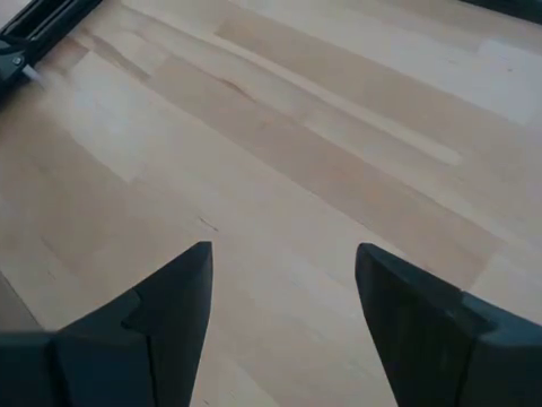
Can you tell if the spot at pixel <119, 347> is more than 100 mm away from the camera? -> no
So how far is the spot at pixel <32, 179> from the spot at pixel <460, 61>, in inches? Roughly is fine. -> 17 in
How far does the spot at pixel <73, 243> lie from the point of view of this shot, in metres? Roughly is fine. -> 0.34 m
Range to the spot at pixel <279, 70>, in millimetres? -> 368 mm
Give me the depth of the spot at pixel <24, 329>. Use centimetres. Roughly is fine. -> 31 cm
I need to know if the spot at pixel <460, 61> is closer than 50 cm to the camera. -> yes
